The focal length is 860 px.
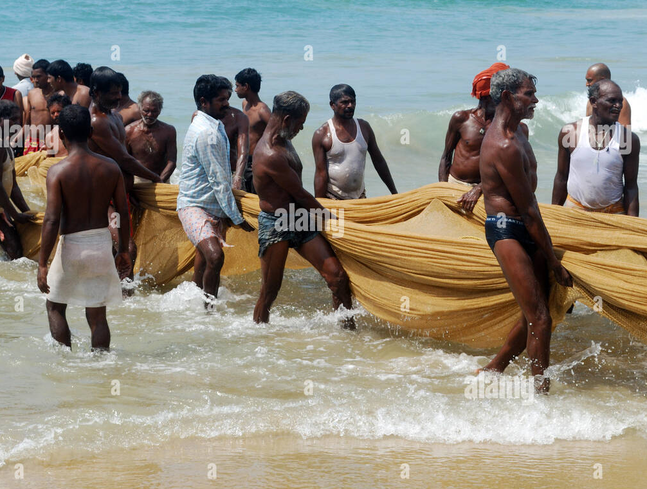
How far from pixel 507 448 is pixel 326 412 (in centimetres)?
92

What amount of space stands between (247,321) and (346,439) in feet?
6.04

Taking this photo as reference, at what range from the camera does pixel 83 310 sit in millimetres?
6161

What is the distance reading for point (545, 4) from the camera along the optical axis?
49.2m

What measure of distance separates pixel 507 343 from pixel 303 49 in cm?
2129

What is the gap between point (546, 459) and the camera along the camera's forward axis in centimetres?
407

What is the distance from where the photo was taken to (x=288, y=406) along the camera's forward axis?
179 inches

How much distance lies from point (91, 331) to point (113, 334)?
1.98ft

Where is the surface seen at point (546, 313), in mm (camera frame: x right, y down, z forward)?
(1154, 354, 4474)

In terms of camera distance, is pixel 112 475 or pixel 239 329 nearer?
pixel 112 475

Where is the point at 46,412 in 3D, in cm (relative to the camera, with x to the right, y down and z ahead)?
(-144, 88, 447)

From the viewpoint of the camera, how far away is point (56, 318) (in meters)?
5.01

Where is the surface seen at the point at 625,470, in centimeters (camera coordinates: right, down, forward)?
(138, 103, 396)

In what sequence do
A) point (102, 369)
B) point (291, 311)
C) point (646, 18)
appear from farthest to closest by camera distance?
1. point (646, 18)
2. point (291, 311)
3. point (102, 369)

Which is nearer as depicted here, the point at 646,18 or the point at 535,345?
the point at 535,345

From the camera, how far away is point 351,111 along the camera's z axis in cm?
609

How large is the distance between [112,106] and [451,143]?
2435mm

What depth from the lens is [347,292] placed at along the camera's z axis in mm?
5634

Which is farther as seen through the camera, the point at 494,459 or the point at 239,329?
the point at 239,329

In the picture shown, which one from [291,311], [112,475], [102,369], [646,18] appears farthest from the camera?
[646,18]

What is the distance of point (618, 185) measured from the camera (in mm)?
5452

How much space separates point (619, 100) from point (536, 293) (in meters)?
1.41

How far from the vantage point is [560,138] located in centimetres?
564
